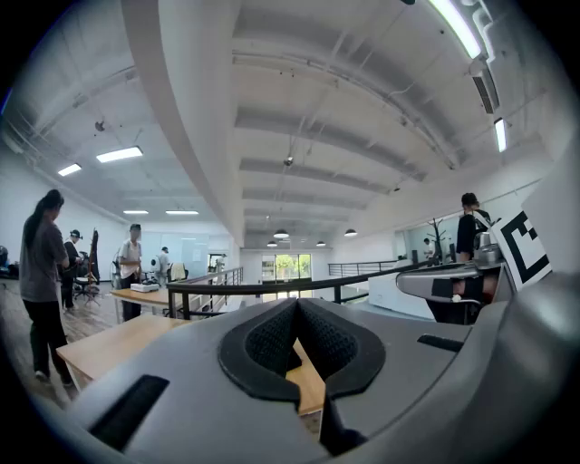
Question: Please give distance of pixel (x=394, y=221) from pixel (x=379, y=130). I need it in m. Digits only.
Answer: 4.19

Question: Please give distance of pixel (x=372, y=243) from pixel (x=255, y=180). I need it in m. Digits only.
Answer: 5.83

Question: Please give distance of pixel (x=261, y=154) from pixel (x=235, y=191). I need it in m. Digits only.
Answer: 1.25

